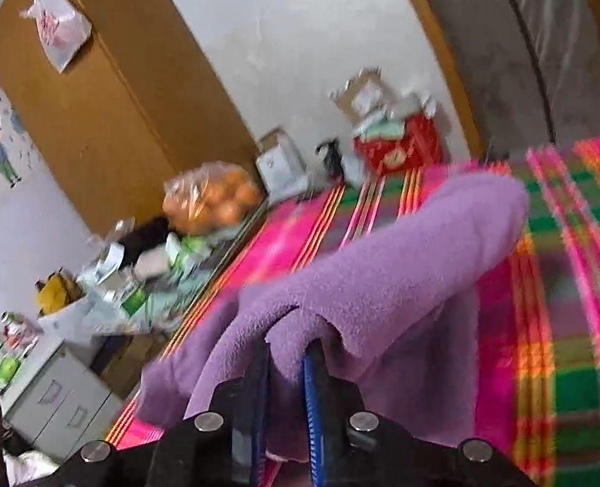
<question>Depth of the spot at column 98, row 186 minus depth of the spot at column 71, row 376 (centimetres)? Number only.</question>
<answer>39.4</answer>
<question>Depth of the spot at column 51, row 197 minus depth of the spot at column 239, row 438 (centimetres)? Number only.</question>
<answer>150.2</answer>
<question>Depth of the spot at column 339, row 150 minus depth of the spot at column 518, row 351 (centimetres)? Number only.</question>
<answer>141.4</answer>
<question>Find the distance between the spot at column 339, row 150 and the spot at column 98, row 186. Use centimetres. Number only.</question>
<answer>111.5</answer>
<question>Give the depth of the spot at column 417, row 206 relative to the camera. Use centimetres. Number only.</question>
<answer>47.0</answer>
